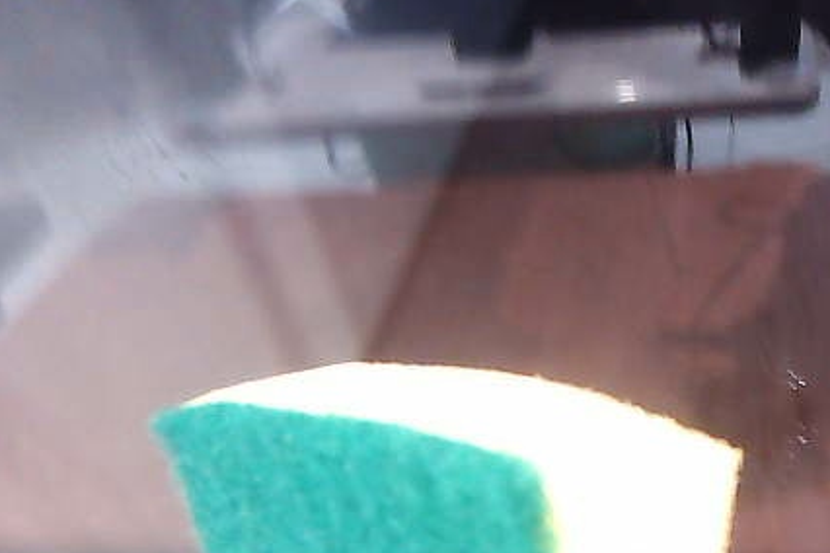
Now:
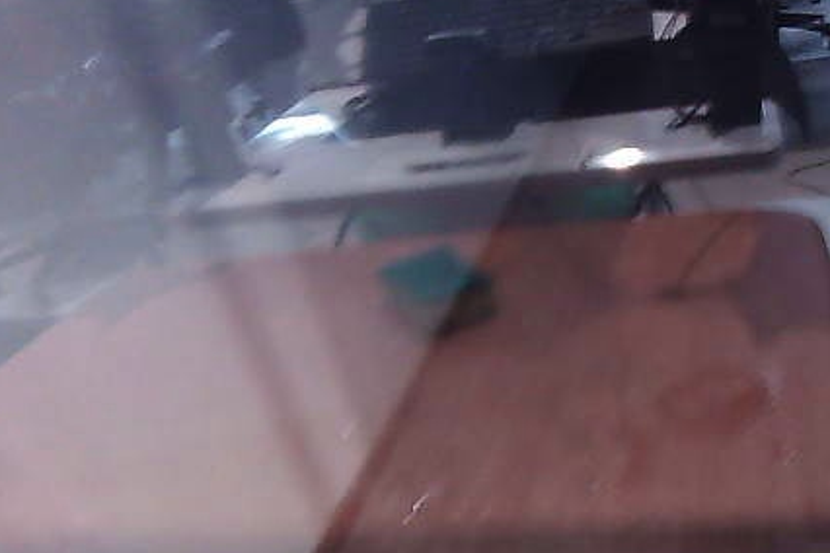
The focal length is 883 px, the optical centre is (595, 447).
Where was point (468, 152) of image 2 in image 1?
[484, 76]
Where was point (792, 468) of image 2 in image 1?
out of view
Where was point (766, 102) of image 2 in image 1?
[803, 30]
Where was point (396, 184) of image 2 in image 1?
[409, 112]
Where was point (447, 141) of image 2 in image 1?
[459, 54]
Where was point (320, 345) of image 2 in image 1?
[345, 314]
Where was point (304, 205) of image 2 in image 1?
[311, 131]
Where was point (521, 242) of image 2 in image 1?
[544, 192]
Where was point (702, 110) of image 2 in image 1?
[734, 37]
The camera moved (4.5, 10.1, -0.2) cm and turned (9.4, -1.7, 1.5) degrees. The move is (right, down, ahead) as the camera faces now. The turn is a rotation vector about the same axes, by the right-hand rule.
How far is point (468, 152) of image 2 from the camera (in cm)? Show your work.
Match in image 1: (484, 76)
Lens distortion: small
Without the rotation = (484, 76) rotated by (-9.4, 1.7, -1.5) degrees = (508, 240)
Shift in y = 240 - 152 = 88 px
Pixels from centre = 240 - 447 = -207 px
Depth = (focal length · move down - pixels from centre · move ahead) / shift = (883 · 10.1 - (-207) · (-0.2)) / 88 = (8918.3 - 41.4) / 88 = 8876.9 / 88 = 100.9 cm
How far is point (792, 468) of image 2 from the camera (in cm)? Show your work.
Match in image 1: out of view, so can't triangulate
Depth ≈ 51.0 cm
